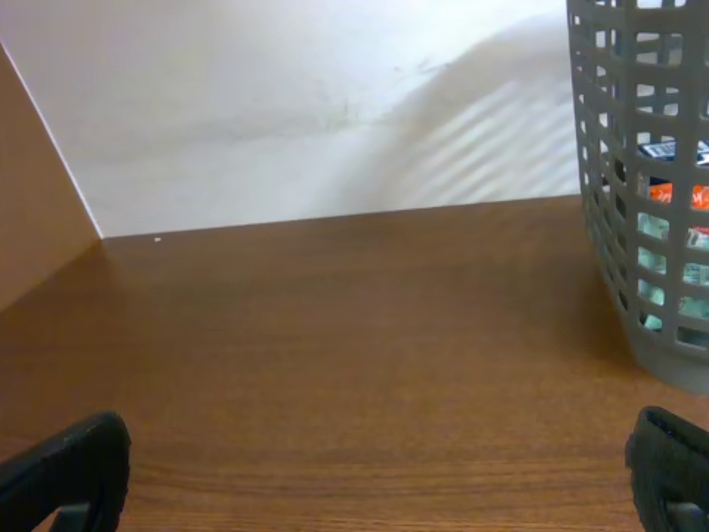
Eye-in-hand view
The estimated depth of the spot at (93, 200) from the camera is 29in.
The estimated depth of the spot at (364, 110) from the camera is 23in.
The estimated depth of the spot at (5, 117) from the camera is 25in.
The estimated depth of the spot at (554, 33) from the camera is 19in.
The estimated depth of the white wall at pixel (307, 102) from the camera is 23in.
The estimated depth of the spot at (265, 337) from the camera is 18in.
